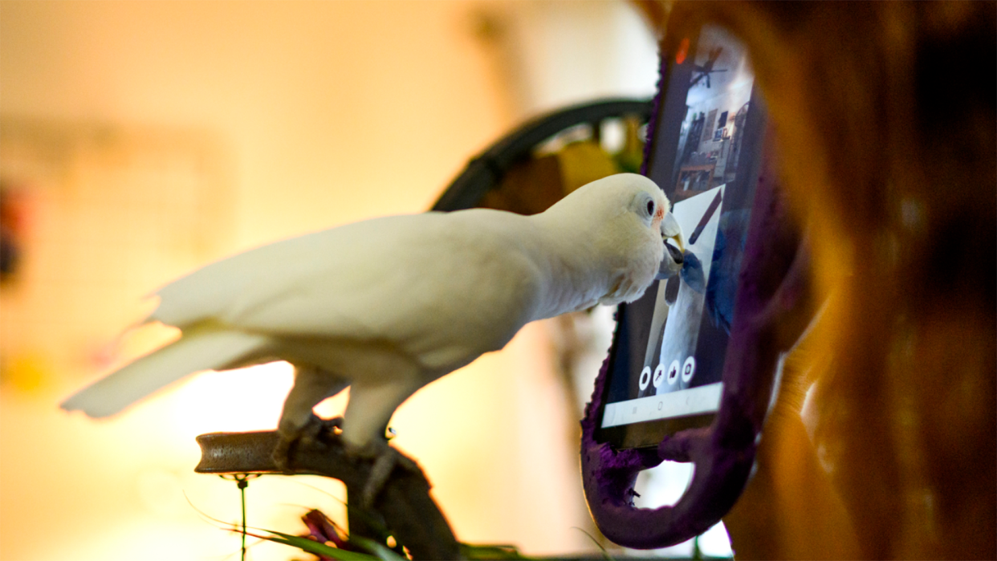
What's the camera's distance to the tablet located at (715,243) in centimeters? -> 46.0
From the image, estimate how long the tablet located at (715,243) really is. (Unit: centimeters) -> 19.0
